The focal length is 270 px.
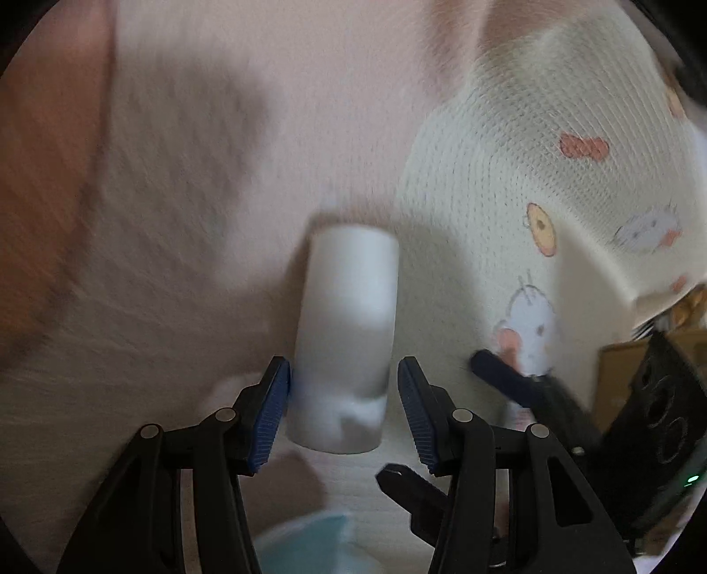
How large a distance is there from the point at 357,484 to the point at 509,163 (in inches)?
11.36

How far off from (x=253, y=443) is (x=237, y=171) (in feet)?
0.430

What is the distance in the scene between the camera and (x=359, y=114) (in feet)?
0.478

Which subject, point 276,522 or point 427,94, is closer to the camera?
point 276,522

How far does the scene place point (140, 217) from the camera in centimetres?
11.2

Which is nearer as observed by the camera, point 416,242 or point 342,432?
point 342,432

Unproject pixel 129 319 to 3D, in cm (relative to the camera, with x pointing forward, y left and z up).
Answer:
(10.8, 11.4, -1.3)

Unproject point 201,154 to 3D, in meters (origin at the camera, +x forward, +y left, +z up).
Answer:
(0.123, 0.083, 0.079)

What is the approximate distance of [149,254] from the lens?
0.374 ft

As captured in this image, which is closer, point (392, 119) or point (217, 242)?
point (217, 242)

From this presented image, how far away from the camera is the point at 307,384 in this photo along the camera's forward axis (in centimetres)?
11.5

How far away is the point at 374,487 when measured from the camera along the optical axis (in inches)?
4.96

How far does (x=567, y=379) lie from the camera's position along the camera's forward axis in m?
0.192

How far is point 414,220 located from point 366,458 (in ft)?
0.467

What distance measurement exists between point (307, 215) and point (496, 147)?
0.196 metres

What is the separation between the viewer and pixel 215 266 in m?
0.124

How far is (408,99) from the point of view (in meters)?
0.150

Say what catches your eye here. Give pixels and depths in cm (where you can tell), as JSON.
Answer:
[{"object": "white paper roll", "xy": [348, 327], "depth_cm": 11.9}, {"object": "cardboard box", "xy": [619, 370]}]
